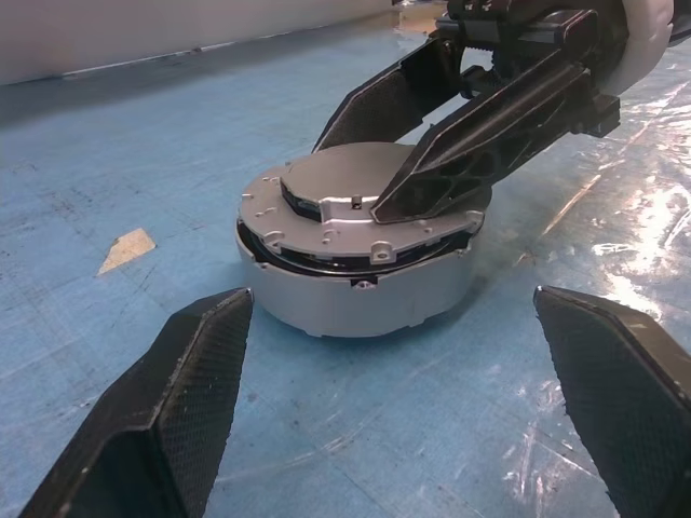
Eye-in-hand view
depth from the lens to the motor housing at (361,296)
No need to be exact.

~13 centimetres

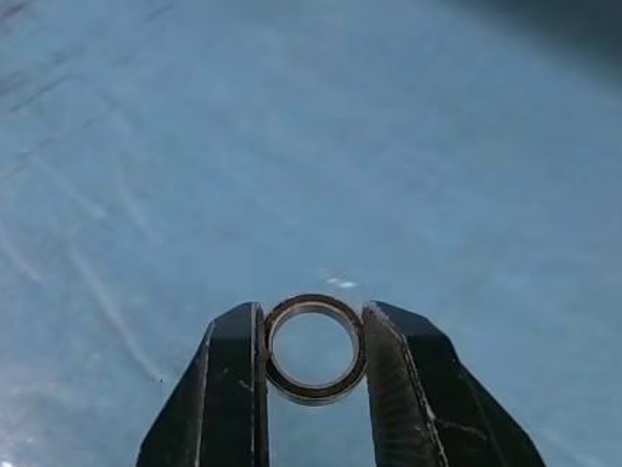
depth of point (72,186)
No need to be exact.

~21 centimetres

